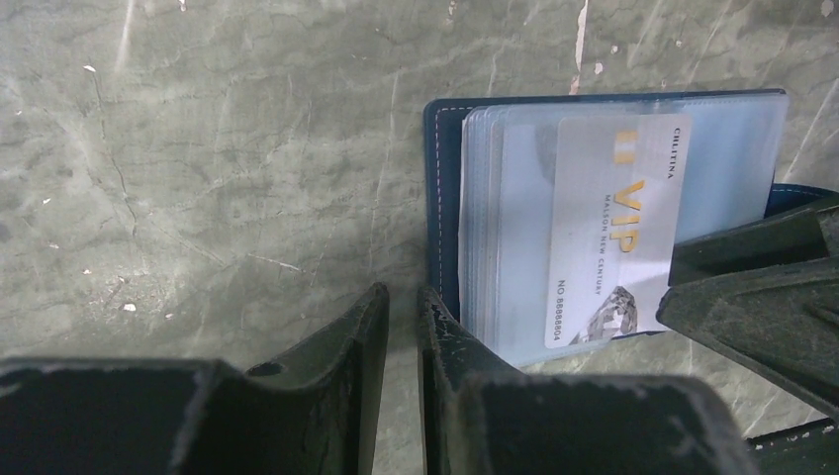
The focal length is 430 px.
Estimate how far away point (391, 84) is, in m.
0.134
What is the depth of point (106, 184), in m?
0.119
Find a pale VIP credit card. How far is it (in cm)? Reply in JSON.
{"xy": [621, 152], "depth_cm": 14.6}
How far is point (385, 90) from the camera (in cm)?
13.3
